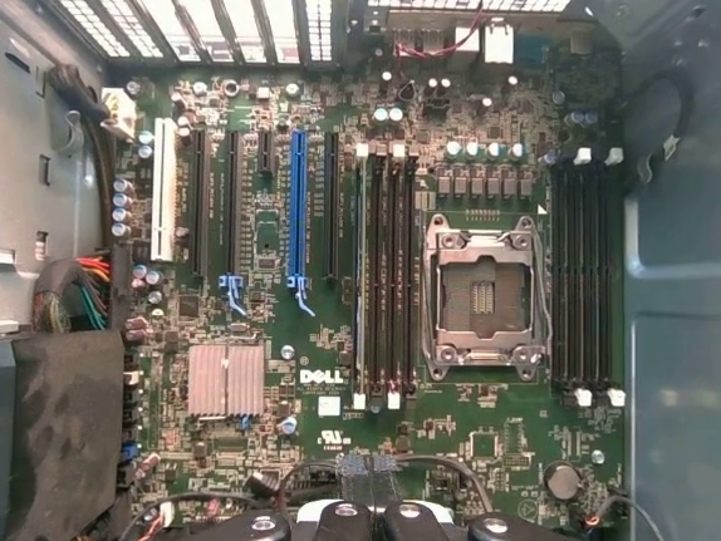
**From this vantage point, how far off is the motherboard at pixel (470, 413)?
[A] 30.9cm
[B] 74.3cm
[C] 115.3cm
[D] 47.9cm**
A

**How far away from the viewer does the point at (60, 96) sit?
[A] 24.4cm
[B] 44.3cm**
A

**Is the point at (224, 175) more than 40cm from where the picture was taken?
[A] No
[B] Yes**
A

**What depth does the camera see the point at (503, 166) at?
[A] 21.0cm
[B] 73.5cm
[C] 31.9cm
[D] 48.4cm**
C

